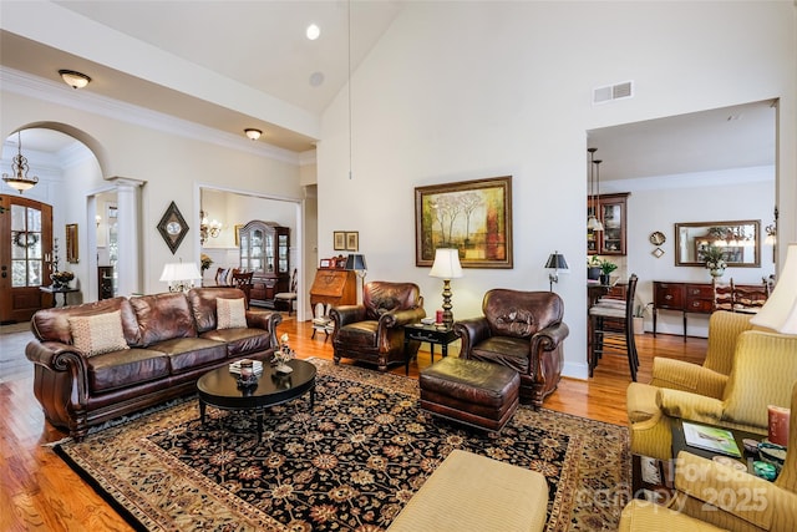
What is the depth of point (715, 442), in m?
1.729
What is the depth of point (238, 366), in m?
3.136
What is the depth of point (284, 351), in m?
3.221
